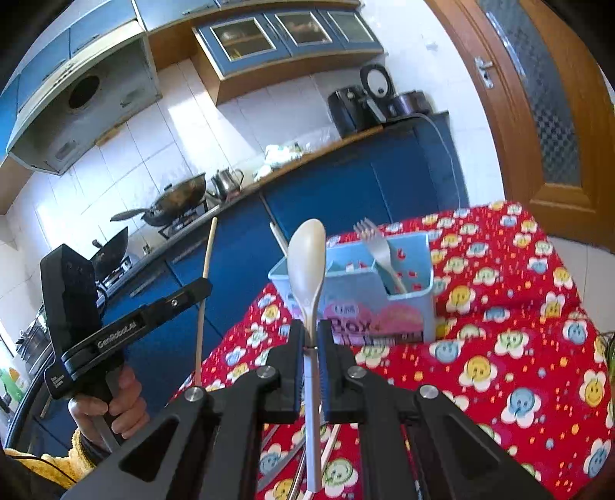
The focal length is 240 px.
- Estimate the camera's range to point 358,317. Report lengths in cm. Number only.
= 25.0
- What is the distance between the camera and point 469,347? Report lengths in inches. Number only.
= 7.5
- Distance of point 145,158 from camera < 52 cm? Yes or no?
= no
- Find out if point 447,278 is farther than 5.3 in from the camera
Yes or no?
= yes
